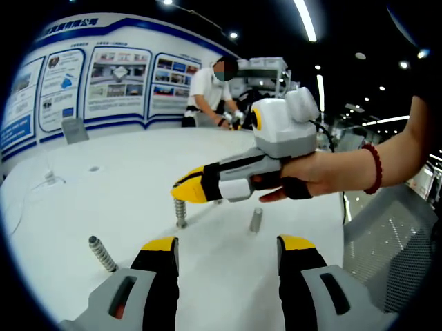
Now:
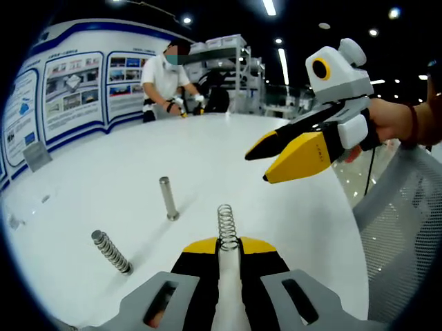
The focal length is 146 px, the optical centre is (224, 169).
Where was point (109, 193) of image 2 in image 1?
[165, 178]
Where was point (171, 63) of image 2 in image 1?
[219, 79]
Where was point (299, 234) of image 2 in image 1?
[298, 228]
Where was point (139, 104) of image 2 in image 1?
[180, 107]
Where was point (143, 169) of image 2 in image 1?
[192, 168]
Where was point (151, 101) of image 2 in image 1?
[195, 109]
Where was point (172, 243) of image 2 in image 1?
[216, 216]
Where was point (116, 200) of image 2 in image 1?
[172, 184]
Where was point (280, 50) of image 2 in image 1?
[318, 76]
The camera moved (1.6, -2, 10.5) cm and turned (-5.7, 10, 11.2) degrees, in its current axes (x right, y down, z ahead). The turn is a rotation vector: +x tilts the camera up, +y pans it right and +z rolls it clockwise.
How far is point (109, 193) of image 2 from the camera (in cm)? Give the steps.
In image 1: (165, 178)
Lens distortion: too large to triangulate
Estimated depth ≈ 21.0 cm
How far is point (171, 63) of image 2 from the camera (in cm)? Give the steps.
In image 1: (219, 79)
Lens distortion: too large to triangulate
Estimated depth ≈ 110.3 cm
